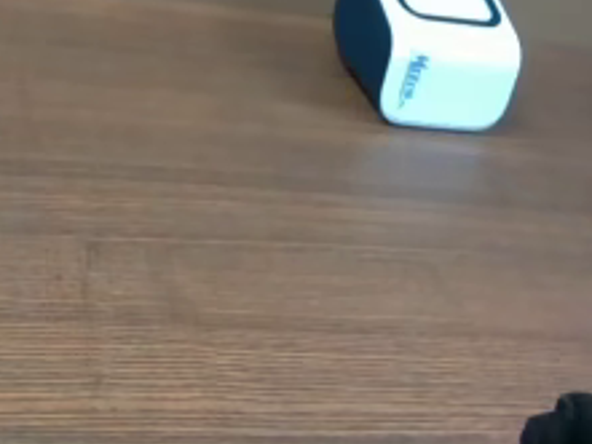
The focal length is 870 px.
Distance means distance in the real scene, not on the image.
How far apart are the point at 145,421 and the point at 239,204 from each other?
148mm

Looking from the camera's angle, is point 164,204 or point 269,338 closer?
point 269,338

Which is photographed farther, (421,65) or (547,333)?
(421,65)

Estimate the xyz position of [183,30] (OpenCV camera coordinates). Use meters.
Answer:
(-0.075, -0.128, 0.571)

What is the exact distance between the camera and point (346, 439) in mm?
336

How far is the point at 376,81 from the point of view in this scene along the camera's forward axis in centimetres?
54.4

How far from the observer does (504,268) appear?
0.459 m

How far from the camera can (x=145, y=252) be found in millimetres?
385

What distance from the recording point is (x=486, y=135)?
0.571 meters

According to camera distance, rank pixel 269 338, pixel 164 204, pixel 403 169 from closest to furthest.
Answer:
pixel 269 338, pixel 164 204, pixel 403 169

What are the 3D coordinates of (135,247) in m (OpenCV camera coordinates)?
(-0.072, 0.011, 0.386)

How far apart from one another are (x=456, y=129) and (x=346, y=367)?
0.789ft

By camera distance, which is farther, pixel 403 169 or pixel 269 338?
pixel 403 169

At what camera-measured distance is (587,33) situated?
29.24 inches

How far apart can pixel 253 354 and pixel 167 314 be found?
3.8 centimetres

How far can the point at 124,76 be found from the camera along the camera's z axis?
0.503m

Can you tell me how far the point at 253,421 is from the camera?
0.328m

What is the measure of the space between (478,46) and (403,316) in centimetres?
20.4

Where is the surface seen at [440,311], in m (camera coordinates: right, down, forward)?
(0.062, 0.039, 0.415)

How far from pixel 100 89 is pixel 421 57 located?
7.44 inches

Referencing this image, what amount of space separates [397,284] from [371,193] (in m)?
0.071

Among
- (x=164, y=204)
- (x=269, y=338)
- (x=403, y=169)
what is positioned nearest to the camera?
(x=269, y=338)

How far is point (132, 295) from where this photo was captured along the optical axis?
1.183 ft
